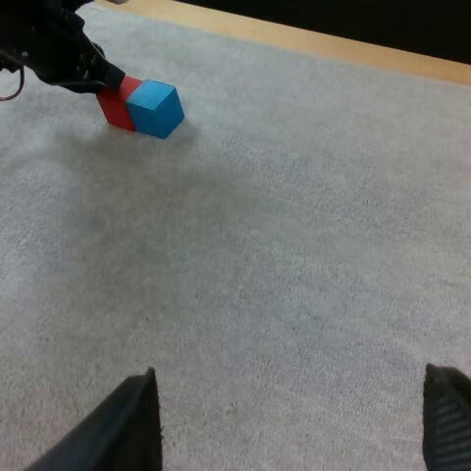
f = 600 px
Prompt: The gripper's maximum opening is 10 centimeters. Is the small blue cube seen at column 154, row 107 narrow enough to go between the fingers?
(a) Yes
(b) No
Response: a

Prompt: For horizontal centring in the photo, must the small blue cube seen at column 154, row 107 travel left or right?
(a) left
(b) right
Response: b

Prompt: Left or right: in which direction does the small red cube seen at column 112, row 102 need to move to be horizontally centred, with the camera kept still?
(a) left
(b) right
Response: b

